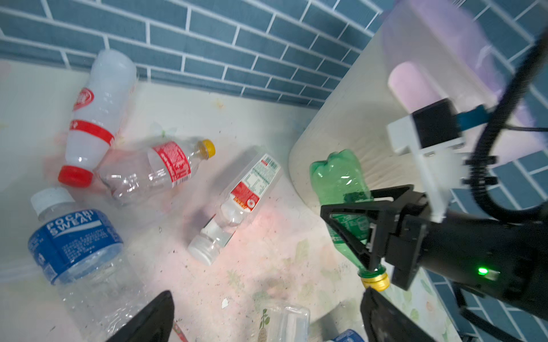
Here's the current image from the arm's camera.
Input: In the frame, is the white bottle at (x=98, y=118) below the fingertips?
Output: No.
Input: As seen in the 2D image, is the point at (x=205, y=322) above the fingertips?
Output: No.
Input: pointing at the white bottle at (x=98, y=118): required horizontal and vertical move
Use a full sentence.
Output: The in-plane displacement between the gripper axis and the white bottle at (x=98, y=118) amounts to 230 mm left and 44 mm up.
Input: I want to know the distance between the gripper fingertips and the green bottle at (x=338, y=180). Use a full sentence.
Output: Right now, the green bottle at (x=338, y=180) is 163 mm from the gripper tips.
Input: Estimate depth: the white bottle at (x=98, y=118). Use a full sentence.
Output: From the look of it, the white bottle at (x=98, y=118) is 260 mm from the camera.
